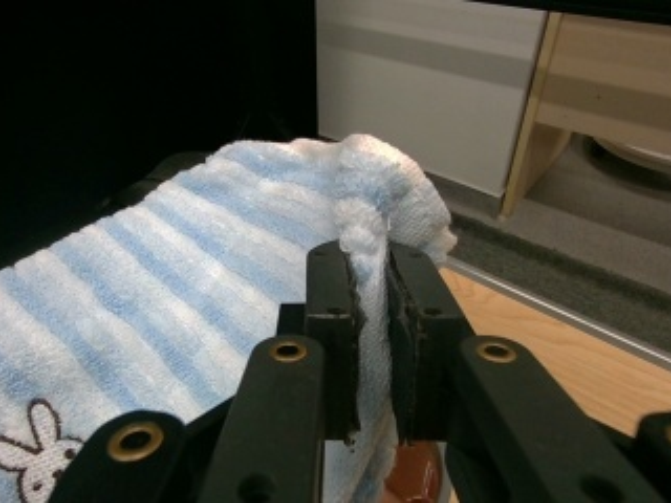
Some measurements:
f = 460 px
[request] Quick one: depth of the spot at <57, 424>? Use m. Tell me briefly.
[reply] From where the picture was taken, the spot at <57, 424> is about 0.108 m away.
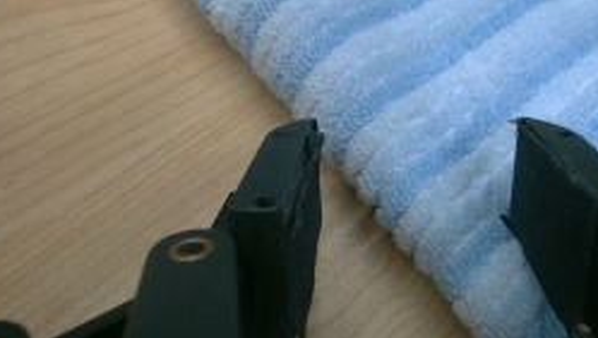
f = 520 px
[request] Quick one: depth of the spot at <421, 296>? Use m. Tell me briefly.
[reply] From where the picture was taken, the spot at <421, 296> is about 0.113 m away.
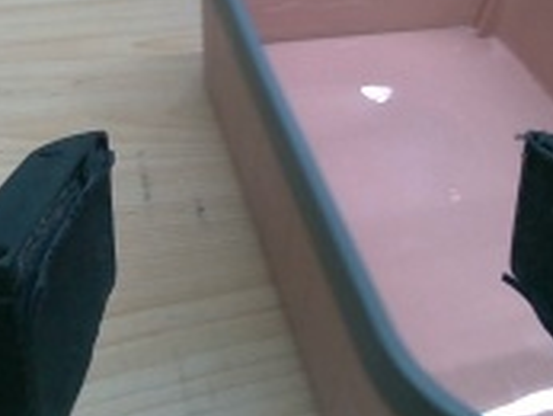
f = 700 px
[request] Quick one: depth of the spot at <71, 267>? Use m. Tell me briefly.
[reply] From where the picture was taken, the spot at <71, 267> is about 0.081 m away.
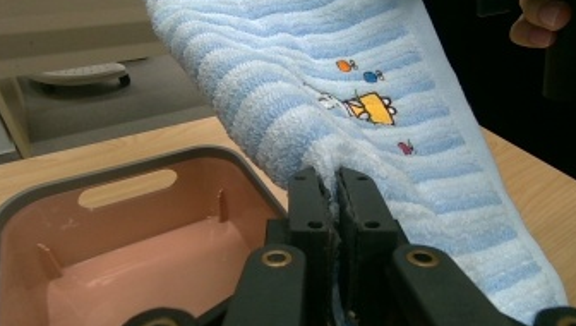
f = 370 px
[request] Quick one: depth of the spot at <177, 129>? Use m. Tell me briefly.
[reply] From where the picture was taken, the spot at <177, 129> is about 0.530 m away.
